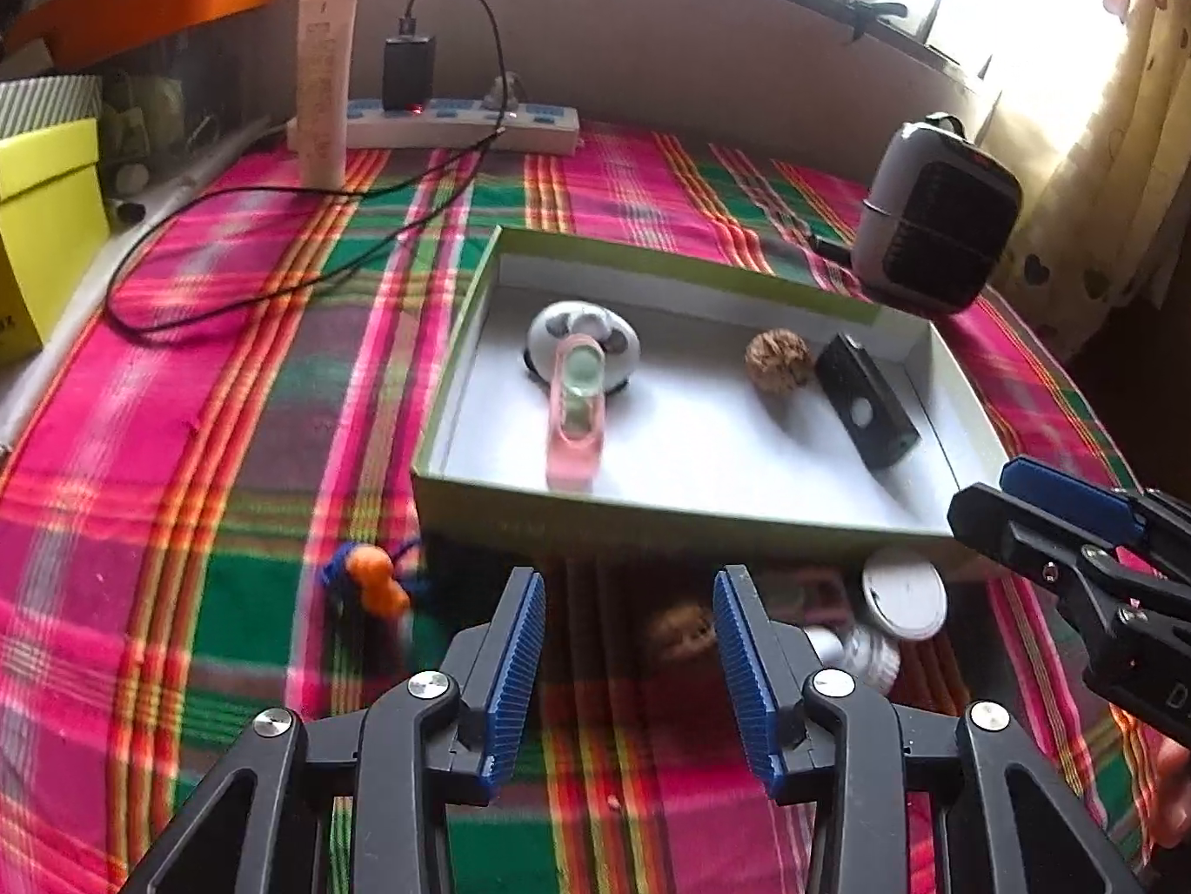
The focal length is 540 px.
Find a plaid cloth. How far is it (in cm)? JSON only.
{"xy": [176, 495], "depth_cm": 14.5}
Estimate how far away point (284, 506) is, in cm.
15.6
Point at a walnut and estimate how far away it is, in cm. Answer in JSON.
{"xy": [775, 358], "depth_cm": 22.6}
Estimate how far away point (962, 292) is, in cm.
33.5
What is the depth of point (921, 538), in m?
0.16
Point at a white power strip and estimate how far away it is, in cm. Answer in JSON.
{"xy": [543, 130], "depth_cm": 37.5}
